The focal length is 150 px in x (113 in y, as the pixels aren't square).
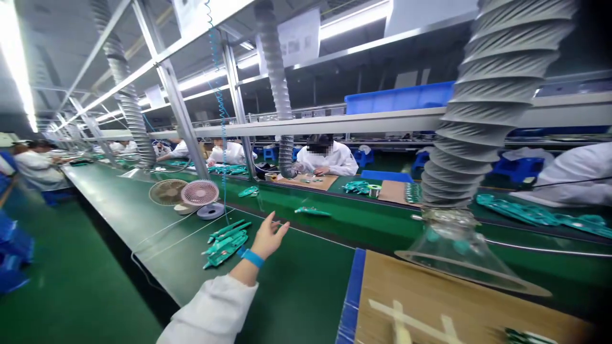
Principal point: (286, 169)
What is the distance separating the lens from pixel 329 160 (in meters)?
1.234

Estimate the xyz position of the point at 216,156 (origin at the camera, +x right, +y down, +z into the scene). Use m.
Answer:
(-0.900, -0.225, 1.929)

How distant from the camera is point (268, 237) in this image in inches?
13.89

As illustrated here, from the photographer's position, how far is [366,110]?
0.423 metres

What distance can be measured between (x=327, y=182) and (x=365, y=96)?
2.324ft

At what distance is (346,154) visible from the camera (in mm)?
1205

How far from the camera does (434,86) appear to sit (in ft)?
1.152

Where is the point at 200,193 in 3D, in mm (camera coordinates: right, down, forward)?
(-346, 128, 609)

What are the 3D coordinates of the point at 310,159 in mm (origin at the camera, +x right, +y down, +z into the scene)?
(218, -122, 1294)

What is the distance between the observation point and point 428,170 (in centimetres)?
30.2

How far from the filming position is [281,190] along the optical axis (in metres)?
1.020

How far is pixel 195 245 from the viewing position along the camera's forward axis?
0.531 metres

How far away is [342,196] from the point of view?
2.639 ft

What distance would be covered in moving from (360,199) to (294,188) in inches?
14.99
